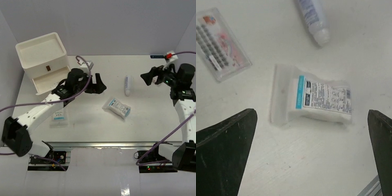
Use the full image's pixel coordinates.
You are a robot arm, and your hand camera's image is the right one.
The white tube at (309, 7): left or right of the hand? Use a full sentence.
In the photo, the white tube at (309, 7) is found to the left of the gripper.
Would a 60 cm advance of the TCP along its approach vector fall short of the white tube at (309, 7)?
no
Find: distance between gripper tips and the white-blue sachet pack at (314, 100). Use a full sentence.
The gap from the gripper tips to the white-blue sachet pack at (314, 100) is around 22.1 cm.
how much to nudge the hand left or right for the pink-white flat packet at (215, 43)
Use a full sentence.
In the left-right direction, the pink-white flat packet at (215, 43) is displaced from the claw by 17.3 cm left.
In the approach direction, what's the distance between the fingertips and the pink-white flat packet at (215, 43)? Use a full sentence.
Projected onto the approach axis, the distance from the fingertips to the pink-white flat packet at (215, 43) comes to 20.0 cm.
